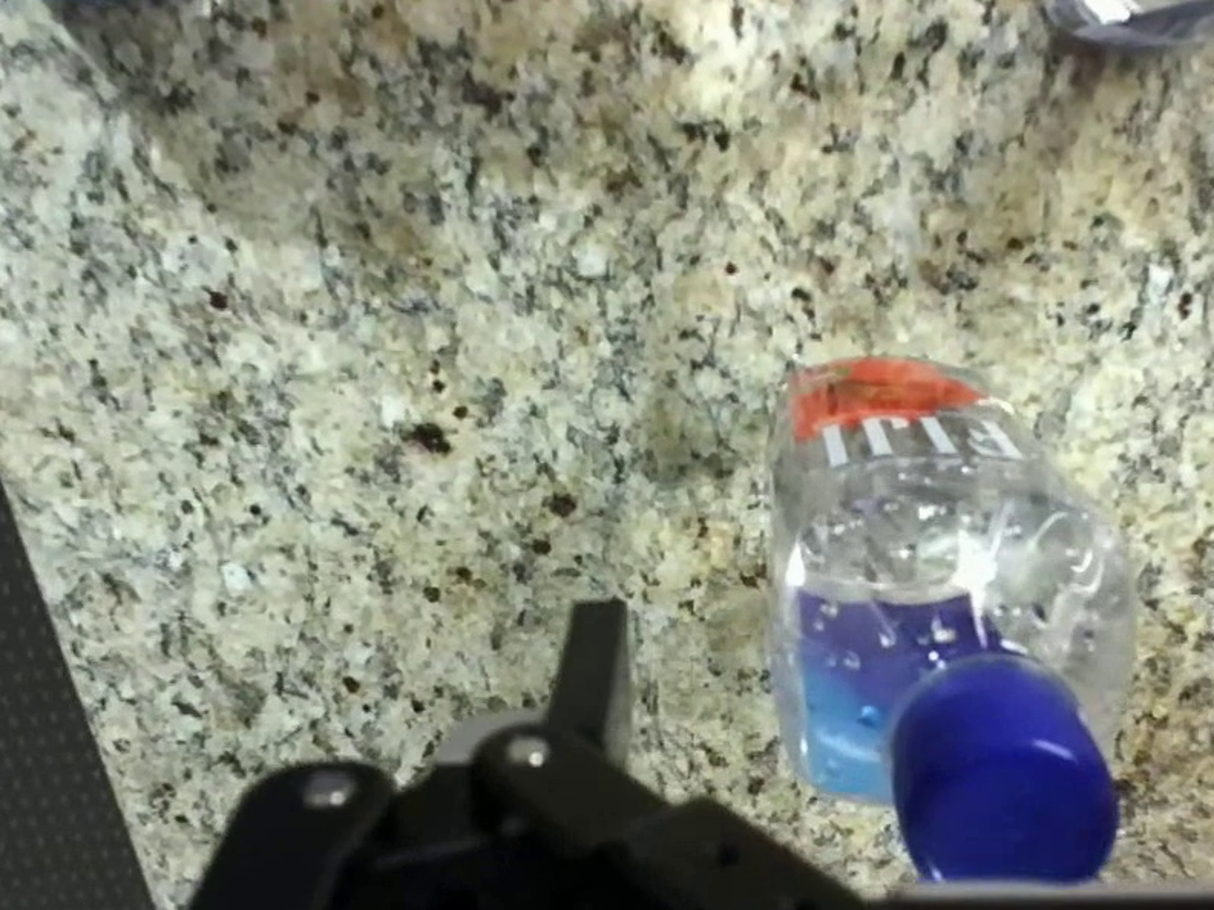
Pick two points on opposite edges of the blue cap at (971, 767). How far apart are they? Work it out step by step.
Real size: about 3.0 cm
Edges: (891, 767), (1107, 767)
Size in pixels = 1107 - 891 = 216 px
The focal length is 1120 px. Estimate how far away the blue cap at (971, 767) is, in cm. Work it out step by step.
Distance from the camera = focal length * real size / size in pixels = 1120 * 3.0 / 216 = 15.6 cm
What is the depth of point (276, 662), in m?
0.349
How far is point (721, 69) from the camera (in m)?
0.288
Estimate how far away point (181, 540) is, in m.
0.336
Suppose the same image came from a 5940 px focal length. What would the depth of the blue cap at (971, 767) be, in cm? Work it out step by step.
Distance from the camera = focal length * real size / size in pixels = 5940 * 3.0 / 216 = 82.5 cm
